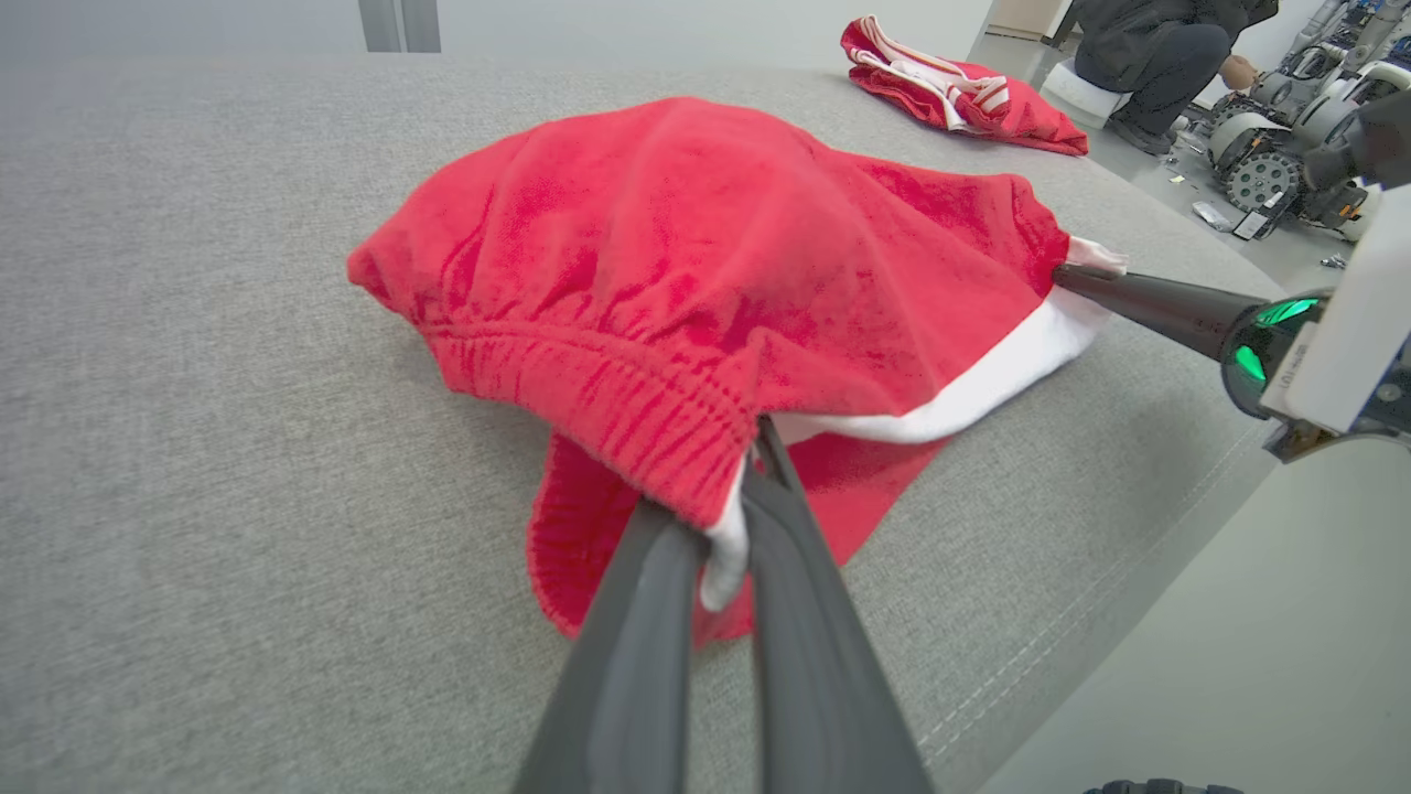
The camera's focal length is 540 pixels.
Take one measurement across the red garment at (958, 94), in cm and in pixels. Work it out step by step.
Actual span ≈ 25.2 cm
Edges: (840, 42), (1086, 151)
Apparent span = √((1086 - 840)² + (151 - 42)²) = 269 px
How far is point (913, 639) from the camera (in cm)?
15.3
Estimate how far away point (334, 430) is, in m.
0.143
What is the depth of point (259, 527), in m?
0.124
